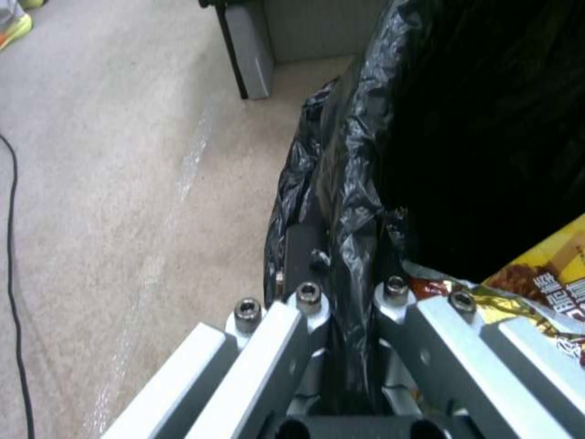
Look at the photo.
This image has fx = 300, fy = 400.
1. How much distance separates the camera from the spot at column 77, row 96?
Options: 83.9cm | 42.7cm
83.9cm
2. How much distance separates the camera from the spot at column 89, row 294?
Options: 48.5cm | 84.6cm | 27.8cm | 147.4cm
48.5cm
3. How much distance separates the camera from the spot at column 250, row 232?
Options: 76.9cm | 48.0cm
48.0cm
